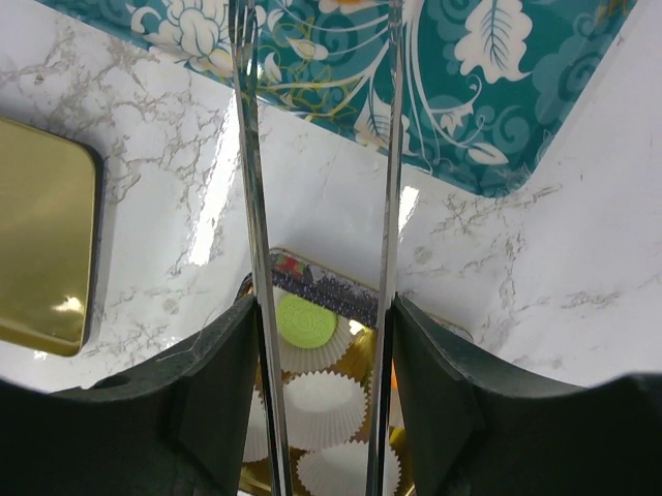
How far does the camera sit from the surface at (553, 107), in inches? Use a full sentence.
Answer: From the lens, the surface at (553, 107) is about 9.3 inches away.
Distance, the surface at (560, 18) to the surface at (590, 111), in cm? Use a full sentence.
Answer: From the surface at (560, 18) to the surface at (590, 111) it is 5.7 centimetres.
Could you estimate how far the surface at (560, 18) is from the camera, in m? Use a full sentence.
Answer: Relative to the camera, the surface at (560, 18) sits at a depth of 0.226 metres.
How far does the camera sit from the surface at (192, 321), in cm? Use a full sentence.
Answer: The camera sees the surface at (192, 321) at a depth of 31.6 centimetres.
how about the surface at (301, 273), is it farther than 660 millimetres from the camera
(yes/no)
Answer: no
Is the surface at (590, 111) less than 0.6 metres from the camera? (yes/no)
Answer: yes
